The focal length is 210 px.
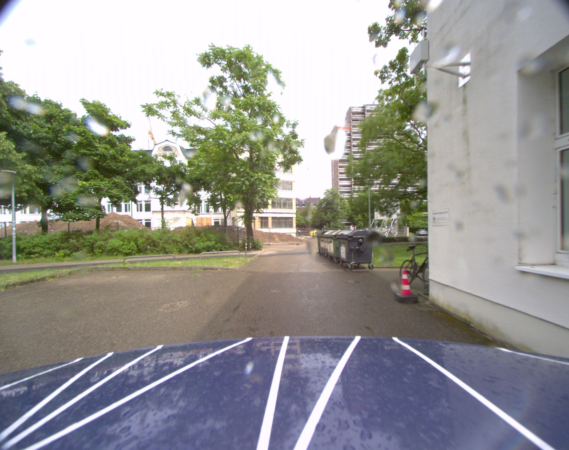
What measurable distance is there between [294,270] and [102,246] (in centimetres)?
1174

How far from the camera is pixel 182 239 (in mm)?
13691

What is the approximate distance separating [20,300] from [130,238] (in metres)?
8.33

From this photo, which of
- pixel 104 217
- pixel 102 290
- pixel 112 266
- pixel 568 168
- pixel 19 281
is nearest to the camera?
pixel 568 168

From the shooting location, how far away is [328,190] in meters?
55.5

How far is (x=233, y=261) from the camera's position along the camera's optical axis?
10704 millimetres

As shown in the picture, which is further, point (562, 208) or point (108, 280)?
point (108, 280)

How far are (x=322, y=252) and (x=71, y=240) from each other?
14698mm

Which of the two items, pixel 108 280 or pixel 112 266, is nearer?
pixel 108 280

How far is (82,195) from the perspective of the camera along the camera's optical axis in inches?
492

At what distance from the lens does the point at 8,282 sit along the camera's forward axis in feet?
22.1

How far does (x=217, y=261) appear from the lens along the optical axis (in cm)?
1071

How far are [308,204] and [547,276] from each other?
64013 mm

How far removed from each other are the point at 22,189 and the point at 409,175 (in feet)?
79.8

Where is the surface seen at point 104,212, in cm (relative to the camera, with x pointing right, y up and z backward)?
(-1094, 73, -1304)

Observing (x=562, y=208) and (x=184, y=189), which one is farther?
(x=184, y=189)

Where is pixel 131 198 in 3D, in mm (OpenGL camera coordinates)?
(-9783, 1678, -13739)

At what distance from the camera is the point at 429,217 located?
12.5 feet

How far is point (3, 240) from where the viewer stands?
41.7 ft

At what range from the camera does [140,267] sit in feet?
30.6

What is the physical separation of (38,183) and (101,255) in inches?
201

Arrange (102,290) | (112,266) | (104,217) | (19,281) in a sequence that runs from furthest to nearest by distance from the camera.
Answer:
(104,217) → (112,266) → (19,281) → (102,290)

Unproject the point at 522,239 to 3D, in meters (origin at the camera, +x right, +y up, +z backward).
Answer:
(2.66, -0.16, -2.31)
